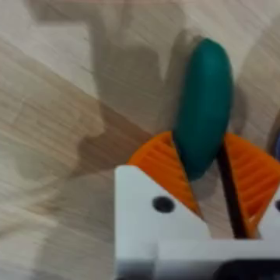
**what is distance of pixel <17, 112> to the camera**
12 cm.

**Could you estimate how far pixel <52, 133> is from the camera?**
13 cm.

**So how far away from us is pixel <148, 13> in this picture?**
12 cm.

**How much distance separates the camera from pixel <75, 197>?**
14 cm.

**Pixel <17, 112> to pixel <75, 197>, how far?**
5 cm.

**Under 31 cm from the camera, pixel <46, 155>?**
Yes.

